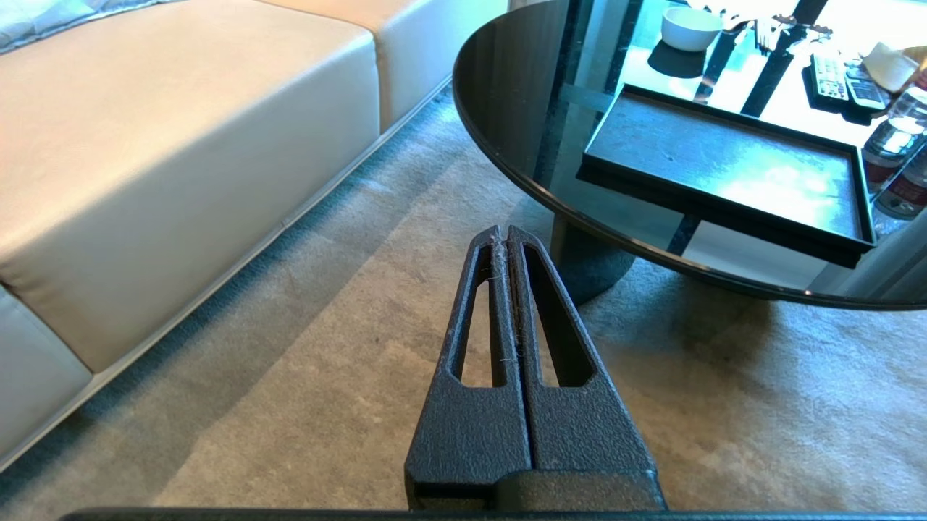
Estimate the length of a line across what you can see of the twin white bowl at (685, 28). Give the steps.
True size ≈ 10.5 cm
Opposite edges: (662, 23), (715, 36)
Apparent size = √((715 - 662)² + (36 - 23)²) = 55 px
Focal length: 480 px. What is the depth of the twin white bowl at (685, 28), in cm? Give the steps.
Distance from the camera = focal length × true size / apparent size = 480 × 10.5 / 55 = 91.6 cm
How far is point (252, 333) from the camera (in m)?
0.965
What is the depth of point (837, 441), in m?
0.875
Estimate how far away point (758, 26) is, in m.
1.065
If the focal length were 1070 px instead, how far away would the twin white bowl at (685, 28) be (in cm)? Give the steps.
Distance from the camera = focal length × true size / apparent size = 1070 × 10.5 / 55 = 204.3 cm
